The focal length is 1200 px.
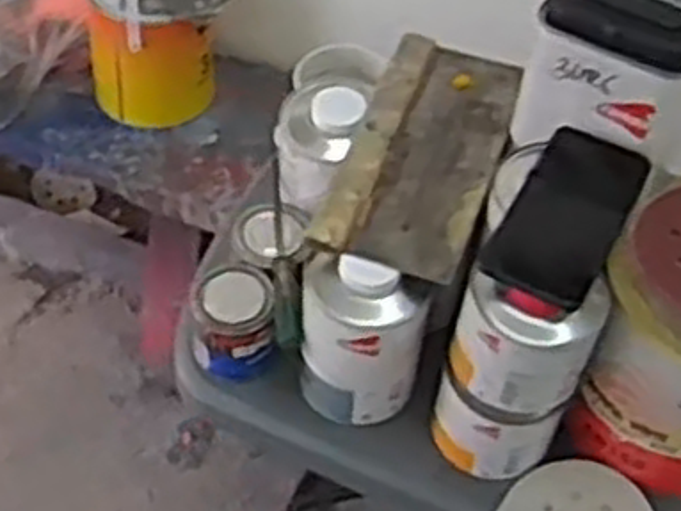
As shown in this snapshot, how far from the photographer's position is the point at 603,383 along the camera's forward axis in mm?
937

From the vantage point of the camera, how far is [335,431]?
102.0 centimetres

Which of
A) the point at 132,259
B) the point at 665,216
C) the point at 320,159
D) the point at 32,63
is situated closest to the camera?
the point at 665,216

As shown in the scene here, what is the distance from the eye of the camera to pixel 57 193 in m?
2.107

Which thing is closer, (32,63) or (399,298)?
(399,298)

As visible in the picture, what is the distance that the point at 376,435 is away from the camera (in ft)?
3.331

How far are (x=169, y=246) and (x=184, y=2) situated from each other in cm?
32.1

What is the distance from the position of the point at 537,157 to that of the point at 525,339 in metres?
0.178

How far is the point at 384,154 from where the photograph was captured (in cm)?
98.3

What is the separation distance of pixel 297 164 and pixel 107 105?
23.48 inches

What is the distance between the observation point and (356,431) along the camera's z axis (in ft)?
3.337

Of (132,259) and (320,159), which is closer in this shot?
(320,159)

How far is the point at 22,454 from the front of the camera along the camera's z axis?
1.747m

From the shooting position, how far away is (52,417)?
1782mm

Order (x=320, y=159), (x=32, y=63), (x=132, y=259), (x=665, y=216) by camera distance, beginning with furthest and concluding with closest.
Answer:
1. (x=132, y=259)
2. (x=32, y=63)
3. (x=320, y=159)
4. (x=665, y=216)

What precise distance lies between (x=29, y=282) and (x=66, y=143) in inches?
18.02

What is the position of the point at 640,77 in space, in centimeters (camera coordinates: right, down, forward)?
(21.9, -12.9, 90.3)

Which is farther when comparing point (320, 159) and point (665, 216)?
point (320, 159)

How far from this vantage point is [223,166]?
1540 millimetres

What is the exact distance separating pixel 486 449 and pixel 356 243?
20.3 centimetres

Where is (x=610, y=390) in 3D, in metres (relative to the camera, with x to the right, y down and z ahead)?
(0.207, 0.104, 0.934)

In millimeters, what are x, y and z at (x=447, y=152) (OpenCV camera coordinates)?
(87, -84, 998)

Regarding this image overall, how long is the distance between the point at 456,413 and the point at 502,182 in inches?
7.45
